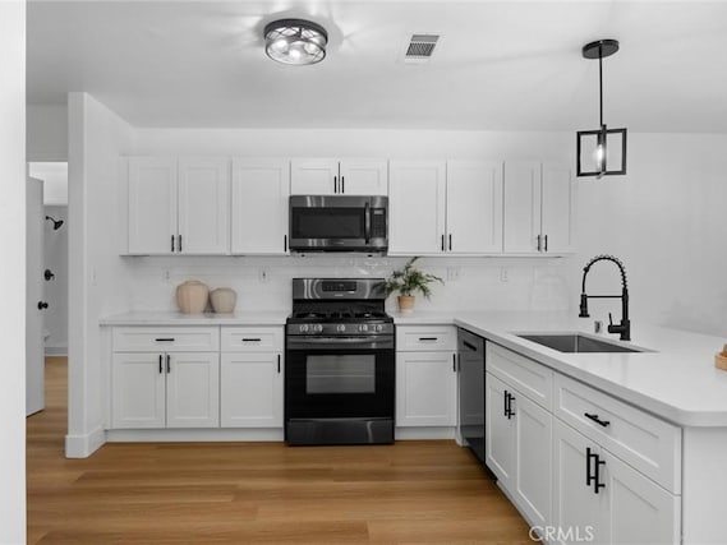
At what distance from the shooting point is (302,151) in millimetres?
4174

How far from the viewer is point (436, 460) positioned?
10.6 ft

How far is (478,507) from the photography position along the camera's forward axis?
8.45 ft

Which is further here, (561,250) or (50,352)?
(50,352)

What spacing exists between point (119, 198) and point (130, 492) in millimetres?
2148

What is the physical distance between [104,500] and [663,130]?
5.00m

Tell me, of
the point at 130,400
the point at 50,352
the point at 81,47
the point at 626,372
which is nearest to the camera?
the point at 626,372

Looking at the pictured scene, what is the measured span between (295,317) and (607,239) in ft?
9.28

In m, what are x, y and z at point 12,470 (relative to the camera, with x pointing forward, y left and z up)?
(0.86, 0.63, -0.35)

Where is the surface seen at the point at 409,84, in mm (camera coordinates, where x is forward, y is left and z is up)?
(3169, -298, 1220)

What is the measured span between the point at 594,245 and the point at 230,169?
3187 mm

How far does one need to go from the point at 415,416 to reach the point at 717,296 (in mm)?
2989

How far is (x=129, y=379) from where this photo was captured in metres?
3.46

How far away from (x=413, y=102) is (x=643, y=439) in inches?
107

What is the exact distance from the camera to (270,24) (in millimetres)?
2359

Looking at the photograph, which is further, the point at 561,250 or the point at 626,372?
the point at 561,250

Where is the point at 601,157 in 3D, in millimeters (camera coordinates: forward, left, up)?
(2519, -1217, 589)

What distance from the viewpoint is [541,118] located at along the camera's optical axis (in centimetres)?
391

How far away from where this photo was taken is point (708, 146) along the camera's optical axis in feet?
14.4

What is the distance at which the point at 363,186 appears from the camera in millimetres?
3821

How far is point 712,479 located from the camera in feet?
4.34

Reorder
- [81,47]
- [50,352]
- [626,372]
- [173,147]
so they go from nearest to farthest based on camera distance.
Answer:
1. [626,372]
2. [81,47]
3. [173,147]
4. [50,352]

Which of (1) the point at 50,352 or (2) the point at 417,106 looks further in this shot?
(1) the point at 50,352
